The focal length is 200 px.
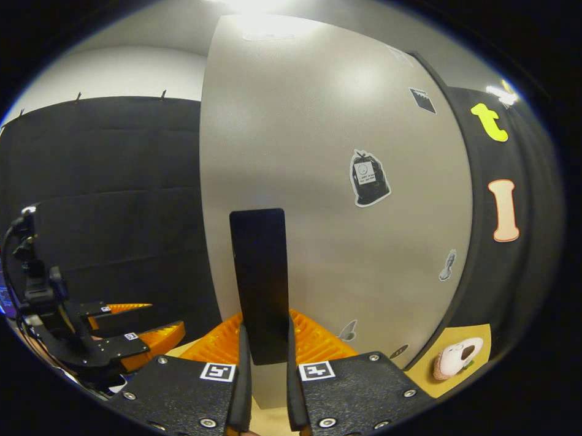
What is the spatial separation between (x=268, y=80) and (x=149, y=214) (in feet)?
2.036

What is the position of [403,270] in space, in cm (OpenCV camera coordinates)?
(9.8, 5.0, 14.3)

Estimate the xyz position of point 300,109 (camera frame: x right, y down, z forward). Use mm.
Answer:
(10, -101, 139)

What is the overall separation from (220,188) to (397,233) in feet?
0.468

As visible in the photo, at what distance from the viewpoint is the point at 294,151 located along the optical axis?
14.0 centimetres

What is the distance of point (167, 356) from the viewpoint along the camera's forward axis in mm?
53

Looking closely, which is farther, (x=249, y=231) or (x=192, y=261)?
(x=192, y=261)

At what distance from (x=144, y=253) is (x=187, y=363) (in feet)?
2.099

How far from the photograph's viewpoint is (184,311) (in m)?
0.599

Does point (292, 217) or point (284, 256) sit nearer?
point (284, 256)

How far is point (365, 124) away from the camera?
0.460 ft

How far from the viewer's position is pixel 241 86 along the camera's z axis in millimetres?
135

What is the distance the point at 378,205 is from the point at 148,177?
27.13 inches

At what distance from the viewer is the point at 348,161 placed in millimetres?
142

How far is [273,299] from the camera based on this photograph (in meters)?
0.111

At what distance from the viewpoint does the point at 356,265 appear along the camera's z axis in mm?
143

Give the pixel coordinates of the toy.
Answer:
(456, 359)

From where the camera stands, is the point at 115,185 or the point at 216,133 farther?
the point at 115,185
